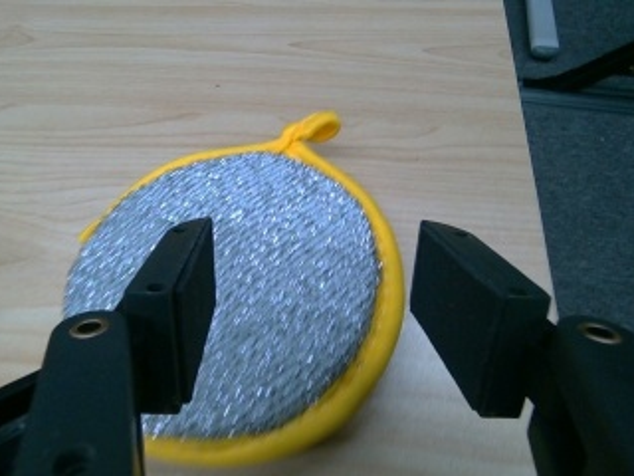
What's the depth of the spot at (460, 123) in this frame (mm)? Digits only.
215
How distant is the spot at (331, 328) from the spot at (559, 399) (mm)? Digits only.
69
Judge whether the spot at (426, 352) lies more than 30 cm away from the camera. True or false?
False
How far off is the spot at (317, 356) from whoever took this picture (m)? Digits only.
0.126
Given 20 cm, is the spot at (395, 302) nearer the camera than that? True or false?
True
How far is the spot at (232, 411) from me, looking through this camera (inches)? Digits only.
4.6
